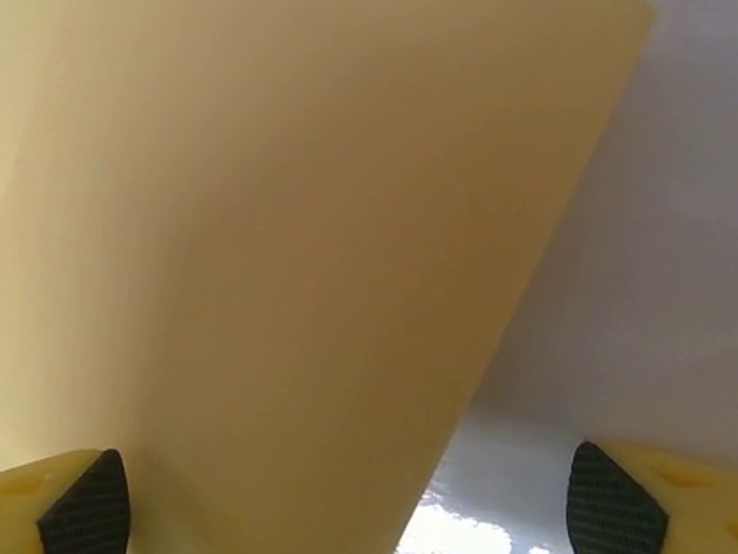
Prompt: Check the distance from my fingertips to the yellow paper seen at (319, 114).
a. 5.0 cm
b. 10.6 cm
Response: a

